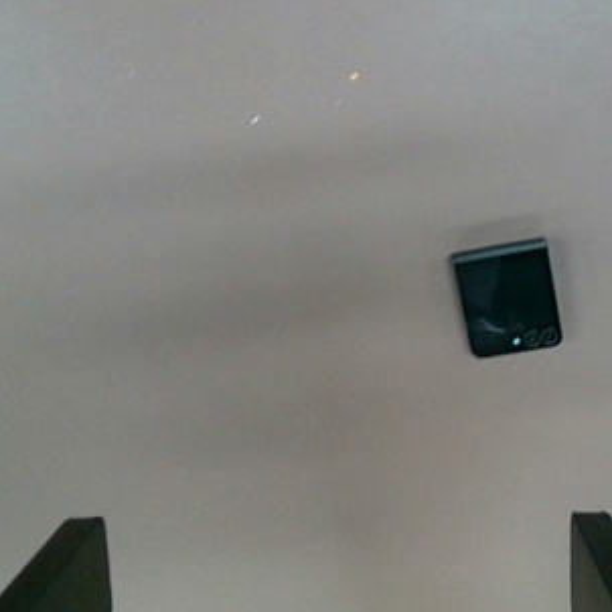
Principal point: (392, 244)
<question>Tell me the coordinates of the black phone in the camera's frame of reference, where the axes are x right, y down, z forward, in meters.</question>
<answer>[0.085, 0.027, 0.588]</answer>
